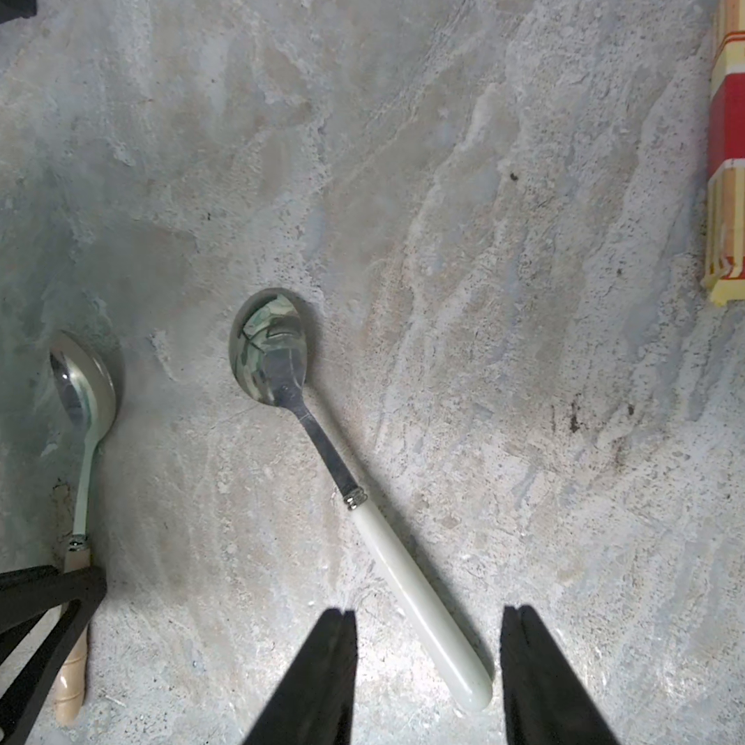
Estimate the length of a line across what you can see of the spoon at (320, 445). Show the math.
Actual size ≈ 15.1 cm
Edges: (246, 302), (427, 653)
Size in pixels = √((427 − 246)² + (653 − 302)²) = 395 px
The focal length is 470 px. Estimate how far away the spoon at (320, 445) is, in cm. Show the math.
Depth = focal length × actual size / size in pixels = 470 × 15.1 / 395 = 18.0 cm
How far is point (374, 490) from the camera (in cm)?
19.0
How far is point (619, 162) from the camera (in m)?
0.171
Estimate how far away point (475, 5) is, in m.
0.187
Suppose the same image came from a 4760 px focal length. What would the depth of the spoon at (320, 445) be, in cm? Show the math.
Depth = focal length × actual size / size in pixels = 4760 × 15.1 / 395 = 182.0 cm
